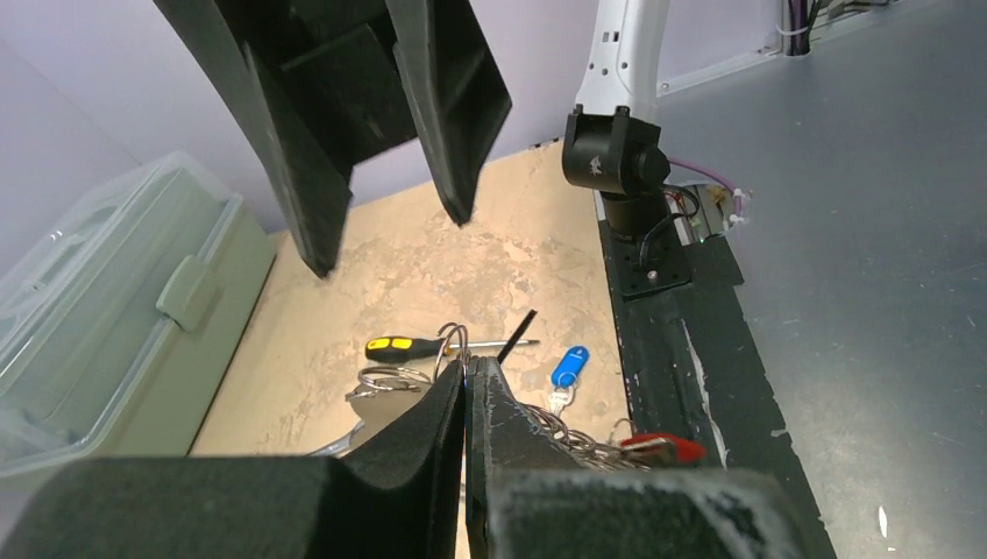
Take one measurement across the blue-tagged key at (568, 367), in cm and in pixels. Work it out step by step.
Real size ≈ 4.7 cm
Opposite edges: (558, 387), (581, 345)
Size in the image = √((581 − 558)² + (387 − 345)²) = 48 px
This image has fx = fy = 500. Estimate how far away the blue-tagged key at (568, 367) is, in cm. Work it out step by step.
Distance from the camera = focal length × real size ÷ size in the image = 500 × 4.7 ÷ 48 = 49.0 cm
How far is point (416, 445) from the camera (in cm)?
8.2
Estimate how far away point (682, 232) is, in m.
0.529
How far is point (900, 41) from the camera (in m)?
0.599
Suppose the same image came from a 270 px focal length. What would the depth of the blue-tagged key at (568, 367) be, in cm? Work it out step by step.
Distance from the camera = focal length × real size ÷ size in the image = 270 × 4.7 ÷ 48 = 26.4 cm
